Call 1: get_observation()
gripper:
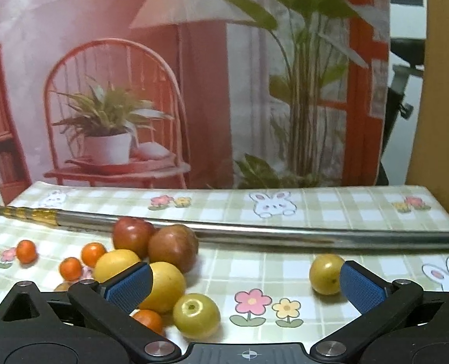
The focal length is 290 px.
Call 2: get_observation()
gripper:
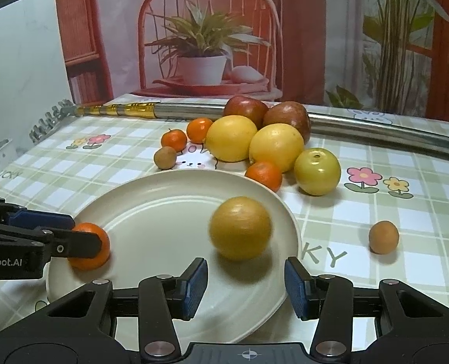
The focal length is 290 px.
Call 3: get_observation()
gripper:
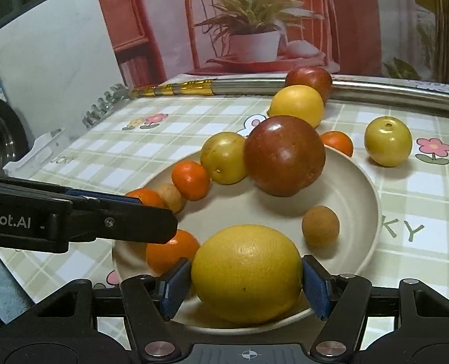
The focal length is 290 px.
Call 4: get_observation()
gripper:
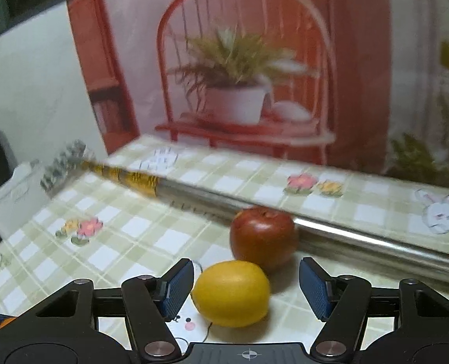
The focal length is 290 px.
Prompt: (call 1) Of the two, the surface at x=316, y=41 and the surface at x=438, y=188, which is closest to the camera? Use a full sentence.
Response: Of the surface at x=316, y=41 and the surface at x=438, y=188, nearest the camera position is the surface at x=438, y=188.

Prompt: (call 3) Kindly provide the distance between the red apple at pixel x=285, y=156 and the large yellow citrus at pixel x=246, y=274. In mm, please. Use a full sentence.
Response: The distance separating the red apple at pixel x=285, y=156 and the large yellow citrus at pixel x=246, y=274 is roughly 113 millimetres.

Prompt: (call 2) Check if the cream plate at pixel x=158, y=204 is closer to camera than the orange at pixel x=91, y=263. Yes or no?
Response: No.

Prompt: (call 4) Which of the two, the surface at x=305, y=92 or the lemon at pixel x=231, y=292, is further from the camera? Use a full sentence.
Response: Of the surface at x=305, y=92 and the lemon at pixel x=231, y=292, the one sitting further away is the surface at x=305, y=92.

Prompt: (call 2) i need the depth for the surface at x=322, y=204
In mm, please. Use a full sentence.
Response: The estimated depth of the surface at x=322, y=204 from the camera is 271 millimetres.

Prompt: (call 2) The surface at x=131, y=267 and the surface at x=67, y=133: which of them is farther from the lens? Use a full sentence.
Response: Given the surface at x=131, y=267 and the surface at x=67, y=133, the farther one from the lens is the surface at x=67, y=133.

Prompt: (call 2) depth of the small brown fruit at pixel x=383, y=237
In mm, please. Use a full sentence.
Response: Measured from the camera, the small brown fruit at pixel x=383, y=237 is 199 millimetres away.

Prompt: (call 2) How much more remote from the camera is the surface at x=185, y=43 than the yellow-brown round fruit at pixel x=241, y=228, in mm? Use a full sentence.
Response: How much farther the surface at x=185, y=43 is than the yellow-brown round fruit at pixel x=241, y=228 from the camera: 552 millimetres.

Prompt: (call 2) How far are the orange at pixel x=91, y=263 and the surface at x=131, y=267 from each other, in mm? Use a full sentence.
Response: As the crow flies, the orange at pixel x=91, y=263 to the surface at x=131, y=267 is 33 millimetres.

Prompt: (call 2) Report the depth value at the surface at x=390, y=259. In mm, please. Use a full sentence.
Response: The picture puts the surface at x=390, y=259 at a depth of 201 millimetres.

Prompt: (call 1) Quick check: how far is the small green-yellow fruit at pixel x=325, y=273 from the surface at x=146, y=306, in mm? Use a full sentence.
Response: Measured in 3D, the distance from the small green-yellow fruit at pixel x=325, y=273 to the surface at x=146, y=306 is 194 millimetres.

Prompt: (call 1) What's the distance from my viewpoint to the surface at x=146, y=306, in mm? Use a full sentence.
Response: The surface at x=146, y=306 lies at roughly 280 millimetres from the camera.

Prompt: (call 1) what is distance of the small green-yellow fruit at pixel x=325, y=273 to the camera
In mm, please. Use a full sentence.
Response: From where the picture was taken, the small green-yellow fruit at pixel x=325, y=273 is about 289 millimetres away.

